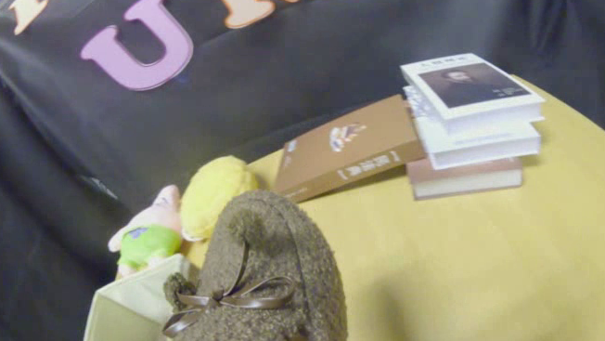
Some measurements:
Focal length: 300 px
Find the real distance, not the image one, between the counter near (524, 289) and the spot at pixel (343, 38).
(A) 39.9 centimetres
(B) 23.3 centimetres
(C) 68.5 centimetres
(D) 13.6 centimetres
C
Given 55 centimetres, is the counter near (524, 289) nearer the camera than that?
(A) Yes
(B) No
A
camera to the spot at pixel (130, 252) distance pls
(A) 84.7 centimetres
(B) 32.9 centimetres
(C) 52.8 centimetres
C
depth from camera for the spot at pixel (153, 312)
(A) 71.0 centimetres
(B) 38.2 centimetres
B
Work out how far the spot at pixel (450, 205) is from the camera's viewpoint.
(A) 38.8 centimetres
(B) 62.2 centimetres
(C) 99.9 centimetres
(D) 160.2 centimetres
A
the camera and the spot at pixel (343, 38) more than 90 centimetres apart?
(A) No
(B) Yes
A
